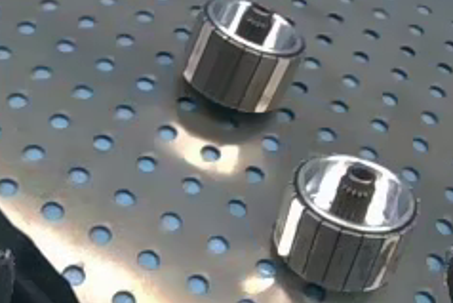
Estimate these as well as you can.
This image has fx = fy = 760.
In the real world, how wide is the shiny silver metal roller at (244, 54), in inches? 1.4in.
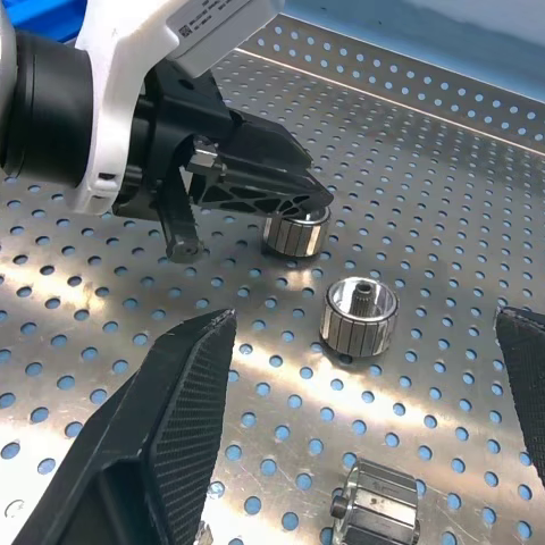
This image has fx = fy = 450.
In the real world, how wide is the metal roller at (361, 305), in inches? 1.3in.
